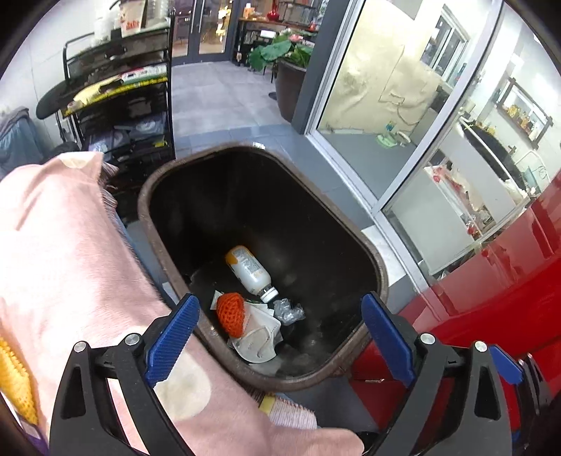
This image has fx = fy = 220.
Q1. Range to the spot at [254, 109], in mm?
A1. 1911 millimeters

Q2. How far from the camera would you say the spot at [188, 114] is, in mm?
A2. 1688 millimeters

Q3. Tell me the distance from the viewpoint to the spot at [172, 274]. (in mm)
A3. 174 millimeters

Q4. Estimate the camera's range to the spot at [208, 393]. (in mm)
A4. 105 millimeters

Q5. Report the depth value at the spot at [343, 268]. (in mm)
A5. 288 millimeters

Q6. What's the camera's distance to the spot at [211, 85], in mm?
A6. 2184 millimeters

